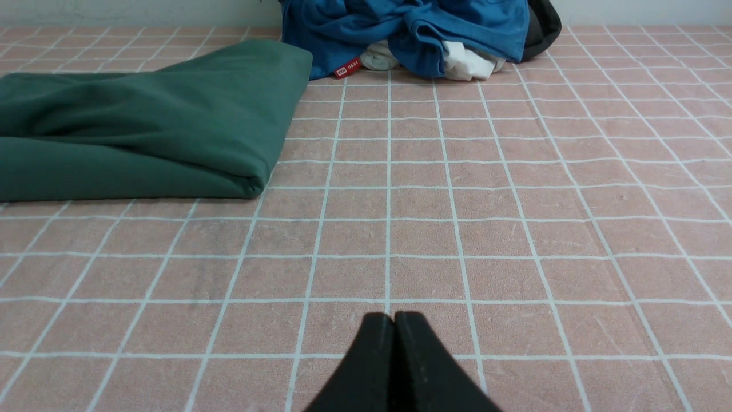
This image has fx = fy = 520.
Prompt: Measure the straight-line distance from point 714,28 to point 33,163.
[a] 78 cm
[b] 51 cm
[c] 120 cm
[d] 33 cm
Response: a

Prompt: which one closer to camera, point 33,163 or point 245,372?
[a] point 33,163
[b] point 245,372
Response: b

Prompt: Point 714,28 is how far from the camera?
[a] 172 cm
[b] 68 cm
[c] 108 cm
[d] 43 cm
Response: b

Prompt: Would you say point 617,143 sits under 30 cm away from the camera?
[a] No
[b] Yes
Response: a

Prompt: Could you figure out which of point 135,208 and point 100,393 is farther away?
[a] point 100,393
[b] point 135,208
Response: b

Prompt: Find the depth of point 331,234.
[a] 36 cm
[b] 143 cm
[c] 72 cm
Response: a

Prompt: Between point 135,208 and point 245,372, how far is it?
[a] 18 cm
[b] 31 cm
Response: a

